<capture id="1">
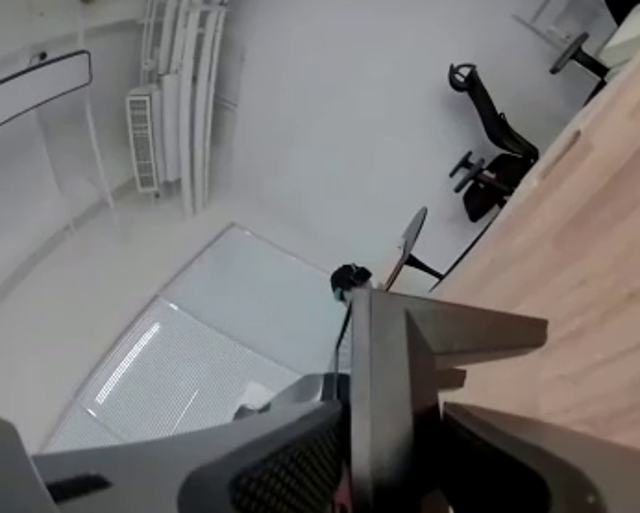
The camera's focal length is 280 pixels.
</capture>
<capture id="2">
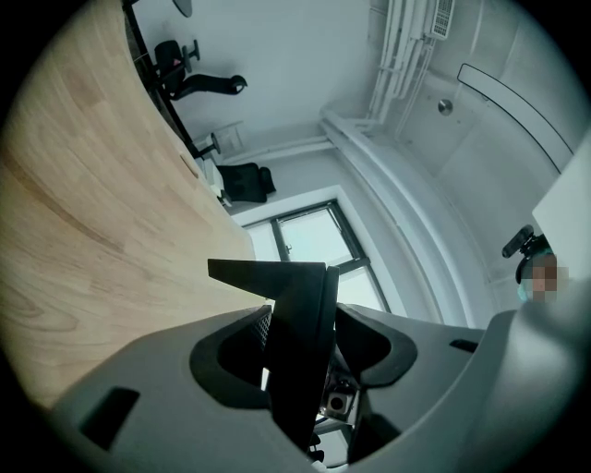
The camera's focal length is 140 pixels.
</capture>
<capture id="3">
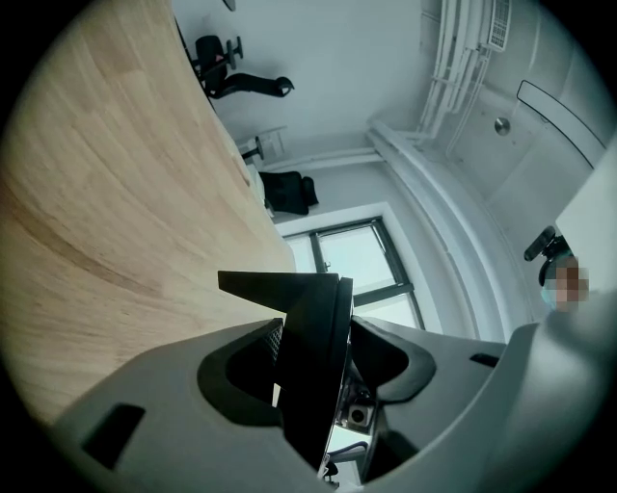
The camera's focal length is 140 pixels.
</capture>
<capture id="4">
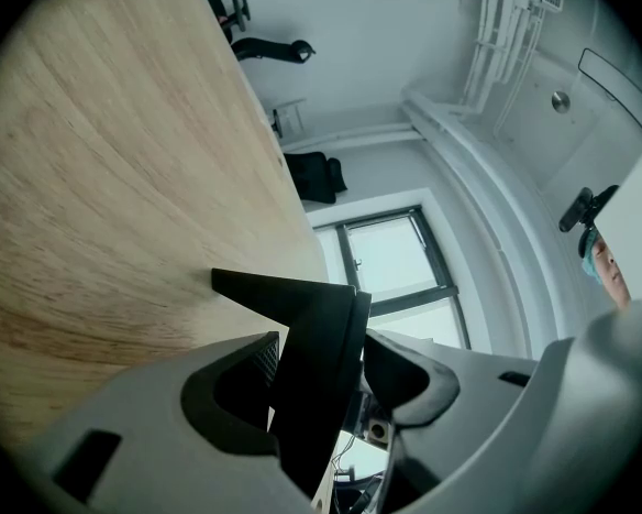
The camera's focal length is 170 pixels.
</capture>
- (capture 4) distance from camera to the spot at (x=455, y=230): 1.3m
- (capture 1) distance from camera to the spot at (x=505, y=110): 1.6m
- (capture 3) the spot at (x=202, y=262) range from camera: 0.2m
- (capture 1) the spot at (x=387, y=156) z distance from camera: 2.2m
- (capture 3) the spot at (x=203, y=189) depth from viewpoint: 0.2m
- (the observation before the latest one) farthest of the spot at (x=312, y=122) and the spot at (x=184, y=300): The spot at (x=312, y=122)
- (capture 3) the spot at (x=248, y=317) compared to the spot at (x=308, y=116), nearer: The spot at (x=248, y=317)
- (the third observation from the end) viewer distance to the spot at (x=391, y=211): 1.3m
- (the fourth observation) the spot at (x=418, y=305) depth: 1.4m
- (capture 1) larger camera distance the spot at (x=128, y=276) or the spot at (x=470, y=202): The spot at (x=128, y=276)
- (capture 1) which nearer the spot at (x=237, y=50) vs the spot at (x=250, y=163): The spot at (x=237, y=50)
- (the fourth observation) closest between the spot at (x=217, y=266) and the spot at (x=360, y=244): The spot at (x=217, y=266)
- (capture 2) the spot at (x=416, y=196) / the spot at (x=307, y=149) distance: 1.5m
